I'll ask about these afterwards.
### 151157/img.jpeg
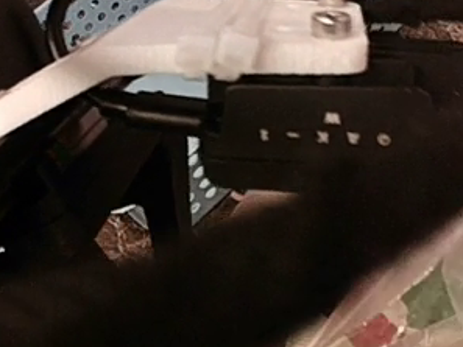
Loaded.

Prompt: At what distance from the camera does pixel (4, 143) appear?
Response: Relative to the camera, pixel (4, 143) sits at a depth of 9.3 centimetres.

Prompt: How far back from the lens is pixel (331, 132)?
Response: The estimated depth of pixel (331, 132) from the camera is 9.0 centimetres.

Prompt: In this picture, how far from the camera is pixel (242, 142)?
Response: Relative to the camera, pixel (242, 142) sits at a depth of 9.5 centimetres.

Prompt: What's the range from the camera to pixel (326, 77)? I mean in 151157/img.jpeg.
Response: Judging by eye, pixel (326, 77) is 8.7 centimetres from the camera.

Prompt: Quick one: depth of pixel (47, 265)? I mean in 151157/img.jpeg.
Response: The distance from the camera to pixel (47, 265) is 10.3 centimetres.

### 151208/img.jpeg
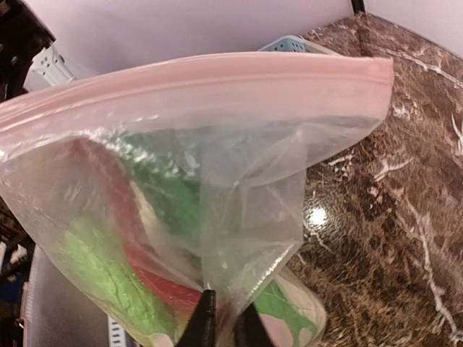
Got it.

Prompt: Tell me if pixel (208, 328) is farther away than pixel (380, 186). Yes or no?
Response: no

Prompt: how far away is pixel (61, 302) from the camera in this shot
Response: The camera is separated from pixel (61, 302) by 41.2 centimetres.

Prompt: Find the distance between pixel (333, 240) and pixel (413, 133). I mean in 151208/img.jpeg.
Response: In the real scene, pixel (333, 240) and pixel (413, 133) are separated by 20.9 centimetres, point to point.

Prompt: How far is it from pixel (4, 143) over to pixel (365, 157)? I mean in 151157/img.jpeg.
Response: The real-world distance between pixel (4, 143) and pixel (365, 157) is approximately 6.6 centimetres.

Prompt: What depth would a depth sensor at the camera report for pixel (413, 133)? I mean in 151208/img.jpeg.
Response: The estimated depth of pixel (413, 133) from the camera is 29.6 centimetres.

